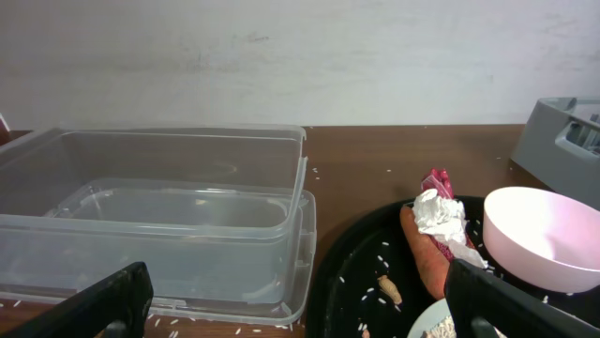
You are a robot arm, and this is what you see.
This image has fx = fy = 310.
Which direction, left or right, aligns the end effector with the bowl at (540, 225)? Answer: right
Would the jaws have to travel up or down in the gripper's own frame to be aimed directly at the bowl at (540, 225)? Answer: down
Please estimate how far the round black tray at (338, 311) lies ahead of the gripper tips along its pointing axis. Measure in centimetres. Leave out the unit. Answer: 11.3
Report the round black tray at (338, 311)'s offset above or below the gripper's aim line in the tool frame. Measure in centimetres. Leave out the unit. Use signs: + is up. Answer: -15.5
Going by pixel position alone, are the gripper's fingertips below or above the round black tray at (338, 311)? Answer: above
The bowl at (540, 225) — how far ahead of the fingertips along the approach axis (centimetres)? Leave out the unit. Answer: 20.5
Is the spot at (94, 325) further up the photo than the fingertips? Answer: no
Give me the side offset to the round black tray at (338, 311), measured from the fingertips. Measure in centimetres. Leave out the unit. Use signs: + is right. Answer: 3.4
